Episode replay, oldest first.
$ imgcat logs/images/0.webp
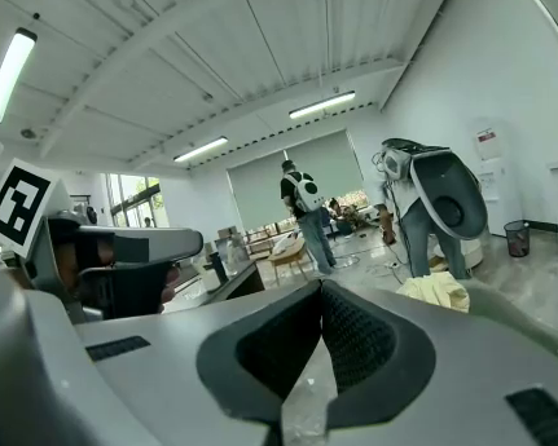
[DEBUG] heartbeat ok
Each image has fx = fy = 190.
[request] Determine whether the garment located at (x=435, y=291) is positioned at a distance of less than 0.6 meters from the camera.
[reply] Yes.
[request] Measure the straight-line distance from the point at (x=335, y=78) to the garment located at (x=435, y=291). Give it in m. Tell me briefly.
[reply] About 3.14 meters, straight-line.
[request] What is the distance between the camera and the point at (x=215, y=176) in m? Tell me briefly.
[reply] 4.73 meters or so.
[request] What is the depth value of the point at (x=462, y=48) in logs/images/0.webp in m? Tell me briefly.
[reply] 0.95 meters from the camera.
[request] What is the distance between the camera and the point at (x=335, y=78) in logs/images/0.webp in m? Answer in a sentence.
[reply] Its depth is about 2.35 meters.
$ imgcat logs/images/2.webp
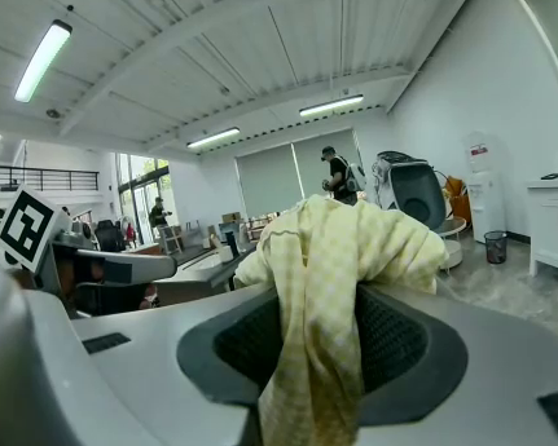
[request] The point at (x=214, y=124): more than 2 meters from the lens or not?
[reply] Yes.
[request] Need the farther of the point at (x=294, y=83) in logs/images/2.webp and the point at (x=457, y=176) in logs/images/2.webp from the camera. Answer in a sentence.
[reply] The point at (x=294, y=83) in logs/images/2.webp is further away.
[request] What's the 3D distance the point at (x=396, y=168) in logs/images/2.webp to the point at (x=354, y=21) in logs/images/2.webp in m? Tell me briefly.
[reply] 1.93 meters or so.
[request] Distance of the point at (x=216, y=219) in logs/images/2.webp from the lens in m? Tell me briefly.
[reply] Around 5.22 meters.
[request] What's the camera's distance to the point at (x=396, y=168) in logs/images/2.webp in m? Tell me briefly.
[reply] Around 0.97 meters.
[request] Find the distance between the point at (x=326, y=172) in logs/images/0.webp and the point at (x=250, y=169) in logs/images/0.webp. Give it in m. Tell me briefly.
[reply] Straight line: 1.77 meters.
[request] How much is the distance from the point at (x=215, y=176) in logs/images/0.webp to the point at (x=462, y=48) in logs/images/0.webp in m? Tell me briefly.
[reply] About 5.16 meters apart.
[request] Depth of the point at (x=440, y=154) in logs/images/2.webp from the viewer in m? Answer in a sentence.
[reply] I'd say 2.23 meters.
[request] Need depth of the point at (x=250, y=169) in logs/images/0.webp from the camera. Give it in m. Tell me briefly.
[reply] Around 4.48 meters.
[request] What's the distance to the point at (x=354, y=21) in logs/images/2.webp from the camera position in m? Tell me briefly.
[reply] About 1.34 meters.
